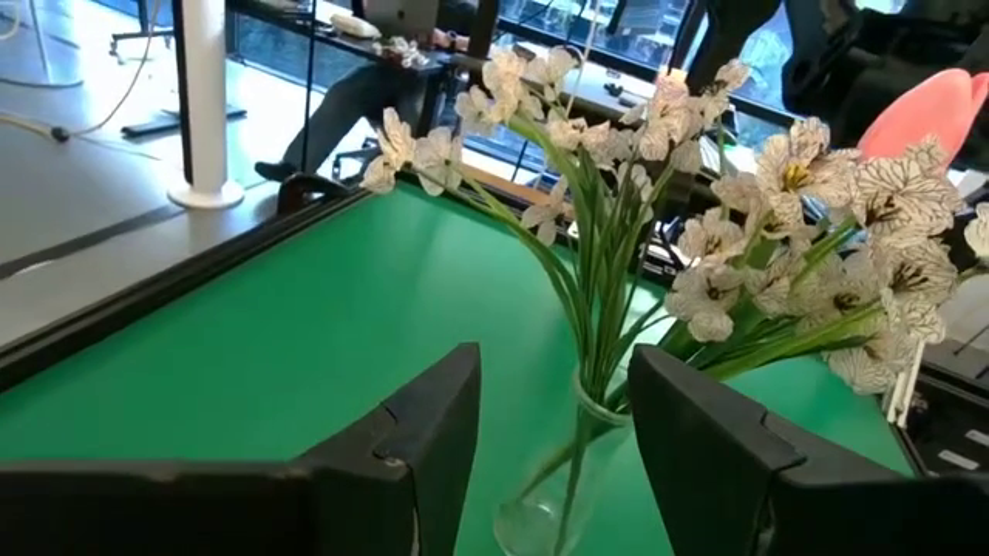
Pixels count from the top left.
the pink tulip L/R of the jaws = right
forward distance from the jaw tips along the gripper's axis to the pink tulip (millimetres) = 114
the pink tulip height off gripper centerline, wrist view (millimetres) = 53 up
